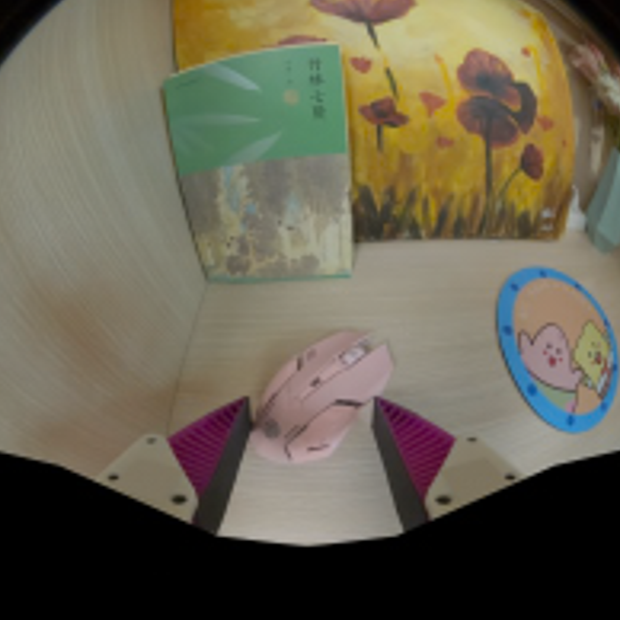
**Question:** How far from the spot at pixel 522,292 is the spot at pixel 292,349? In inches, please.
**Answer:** ~10.2in

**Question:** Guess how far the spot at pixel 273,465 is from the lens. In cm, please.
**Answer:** ~18.7cm

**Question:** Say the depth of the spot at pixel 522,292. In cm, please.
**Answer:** ~24.6cm

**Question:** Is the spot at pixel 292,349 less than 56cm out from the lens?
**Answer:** yes

